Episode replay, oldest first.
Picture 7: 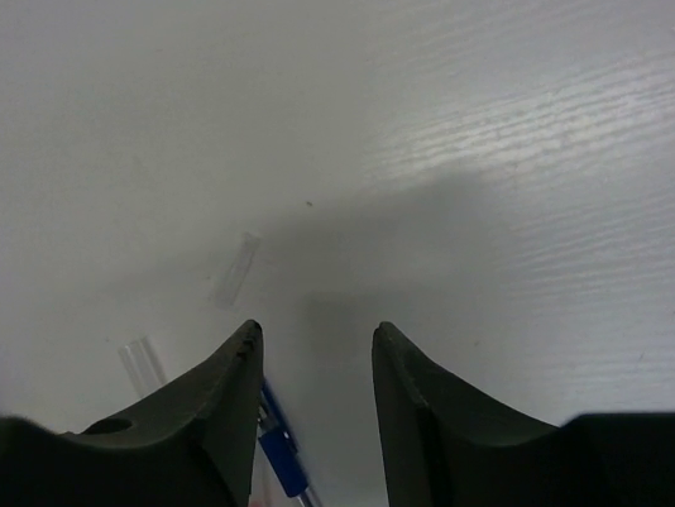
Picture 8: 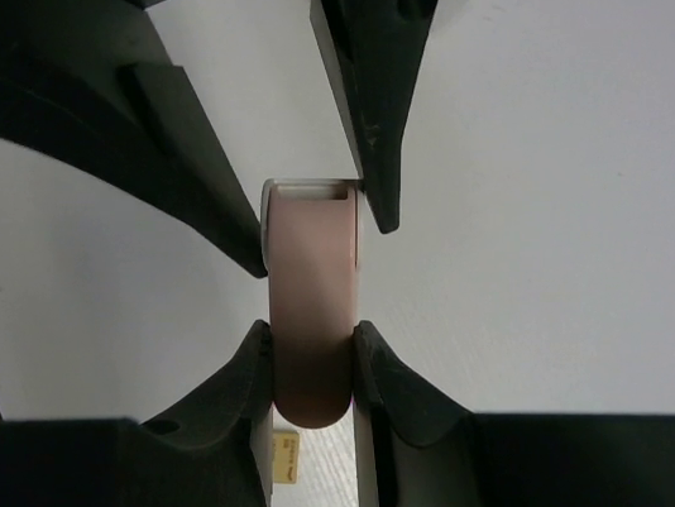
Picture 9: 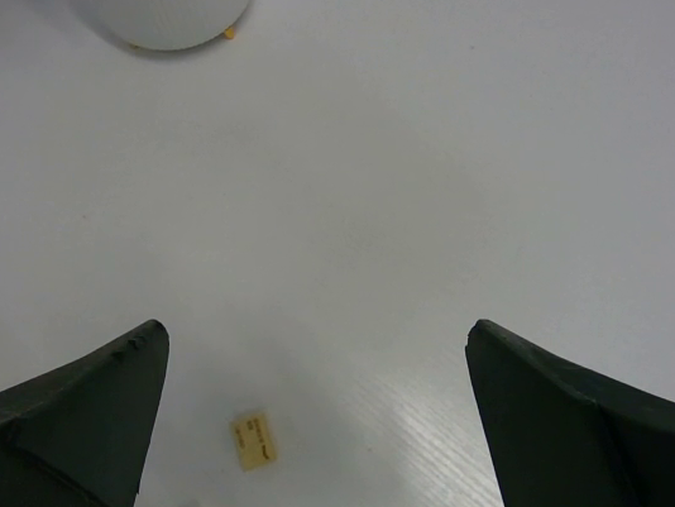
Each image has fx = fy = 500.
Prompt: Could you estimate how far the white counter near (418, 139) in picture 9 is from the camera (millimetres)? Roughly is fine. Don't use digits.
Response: Four hundred one millimetres.

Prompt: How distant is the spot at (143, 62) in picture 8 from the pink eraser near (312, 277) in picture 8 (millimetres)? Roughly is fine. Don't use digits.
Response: Sixty millimetres.

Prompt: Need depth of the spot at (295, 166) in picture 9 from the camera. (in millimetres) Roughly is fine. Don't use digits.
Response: Three hundred ninety-six millimetres.

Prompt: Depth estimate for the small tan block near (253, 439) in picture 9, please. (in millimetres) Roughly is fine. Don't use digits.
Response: Three hundred seventeen millimetres.

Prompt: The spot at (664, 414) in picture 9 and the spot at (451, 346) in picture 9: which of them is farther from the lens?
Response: The spot at (451, 346) in picture 9.

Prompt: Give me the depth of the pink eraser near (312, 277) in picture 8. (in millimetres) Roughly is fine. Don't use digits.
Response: One hundred twenty-two millimetres.

